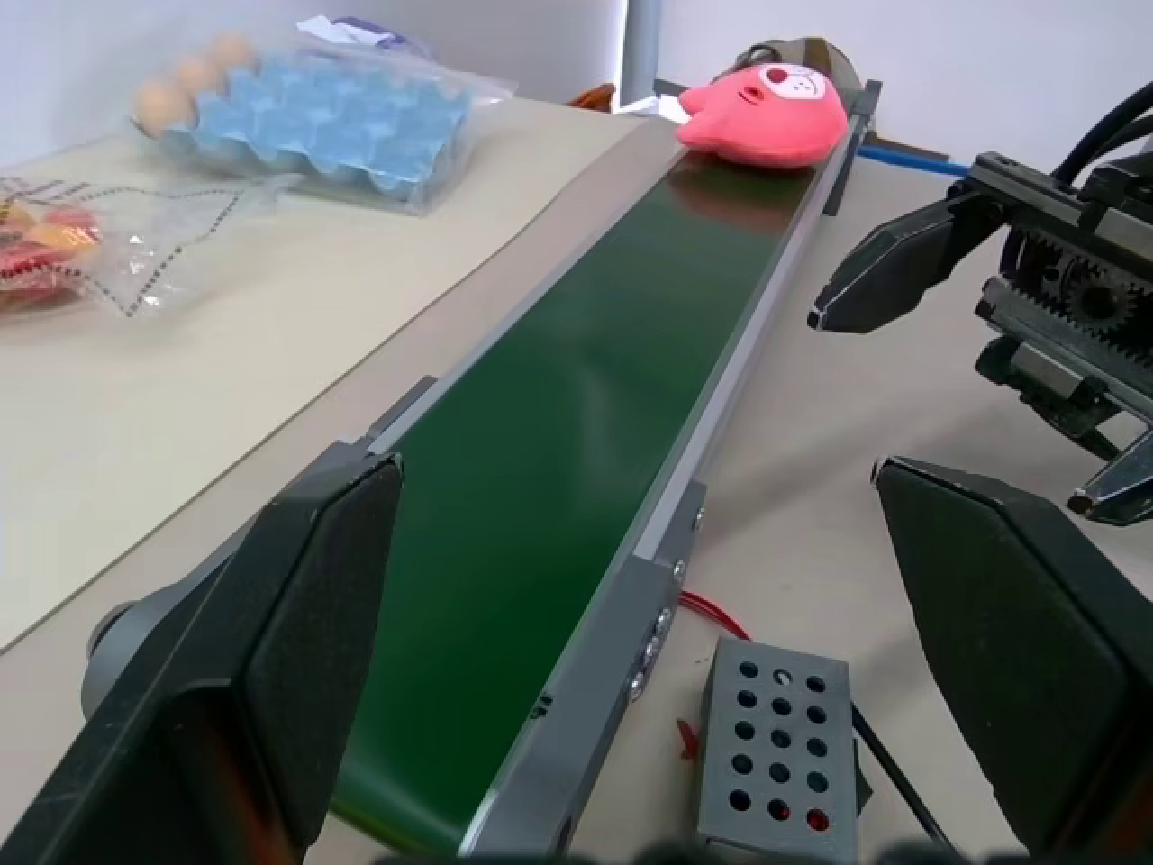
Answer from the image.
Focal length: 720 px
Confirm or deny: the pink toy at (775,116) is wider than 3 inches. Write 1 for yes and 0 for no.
0
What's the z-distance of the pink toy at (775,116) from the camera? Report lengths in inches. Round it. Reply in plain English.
Depth: 16 inches.
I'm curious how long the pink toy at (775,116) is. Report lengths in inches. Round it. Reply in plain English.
It's 4 inches long.
